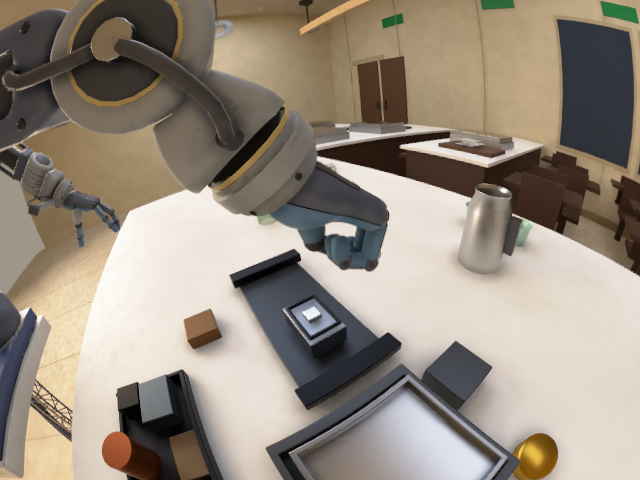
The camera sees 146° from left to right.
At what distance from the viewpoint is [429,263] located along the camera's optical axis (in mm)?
519

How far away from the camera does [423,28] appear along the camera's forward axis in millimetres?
3367

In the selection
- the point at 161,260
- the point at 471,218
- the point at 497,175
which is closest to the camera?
the point at 471,218

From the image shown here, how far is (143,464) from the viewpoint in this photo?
0.157 metres

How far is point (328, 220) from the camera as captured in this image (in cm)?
14.1

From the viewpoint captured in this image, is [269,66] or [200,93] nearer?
[200,93]

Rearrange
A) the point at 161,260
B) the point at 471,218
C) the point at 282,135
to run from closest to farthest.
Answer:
the point at 282,135 → the point at 471,218 → the point at 161,260

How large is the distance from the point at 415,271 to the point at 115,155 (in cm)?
630.8

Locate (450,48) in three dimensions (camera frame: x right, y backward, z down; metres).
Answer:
(2.358, -3.186, -3.460)

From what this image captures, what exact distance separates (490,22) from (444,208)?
4.441m

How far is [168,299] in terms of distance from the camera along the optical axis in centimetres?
49.7

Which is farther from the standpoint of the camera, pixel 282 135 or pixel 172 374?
pixel 172 374

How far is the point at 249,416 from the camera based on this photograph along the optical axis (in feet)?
0.889

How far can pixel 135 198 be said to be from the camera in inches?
186.95

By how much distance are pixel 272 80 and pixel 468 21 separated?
15.401 ft

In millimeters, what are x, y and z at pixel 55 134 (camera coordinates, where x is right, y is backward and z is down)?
(-5885, -2980, -2347)

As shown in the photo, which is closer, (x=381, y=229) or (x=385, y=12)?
(x=381, y=229)

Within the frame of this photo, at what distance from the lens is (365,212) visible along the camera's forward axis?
0.509ft

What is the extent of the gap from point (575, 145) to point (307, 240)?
173.39 inches

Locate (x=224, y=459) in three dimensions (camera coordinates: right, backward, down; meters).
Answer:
(-0.119, -0.213, 0.273)

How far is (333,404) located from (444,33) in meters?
5.378

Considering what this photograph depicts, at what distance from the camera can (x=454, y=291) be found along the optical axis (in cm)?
43.3

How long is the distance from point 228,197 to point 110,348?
0.527 m
